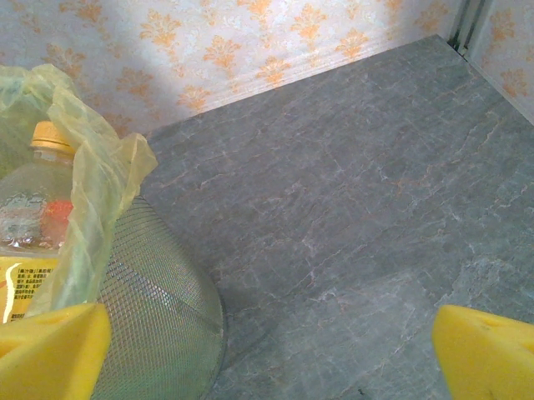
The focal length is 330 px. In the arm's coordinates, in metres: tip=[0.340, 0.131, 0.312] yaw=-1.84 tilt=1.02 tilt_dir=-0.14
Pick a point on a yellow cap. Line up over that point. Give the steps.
Yellow cap: at (47, 137)
Going straight down, the gripper lands at: (331, 375)
Gap right in the picture ≈ -0.151 m
Gap up in the picture ≈ 0.121 m
Picture right, in the arm's axes = (cos(yaw), sin(yaw)) = (cos(-1.84), sin(-1.84)) = (-0.266, -0.964)
Picture up, in the arm's axes = (-sin(yaw), cos(yaw)) = (0.964, -0.266)
Move = gap right × picture right + gap up × picture up = -0.151 × (-0.266, -0.964) + 0.121 × (0.964, -0.266) = (0.157, 0.113) m
New position = tip + move = (0.340, 0.131) + (0.157, 0.113) = (0.497, 0.244) m
Distance to move = √(0.157² + 0.113²) = 0.193 m
Lined up before moving (within 0.02 m)? 0.193 ≥ 0.02, so no
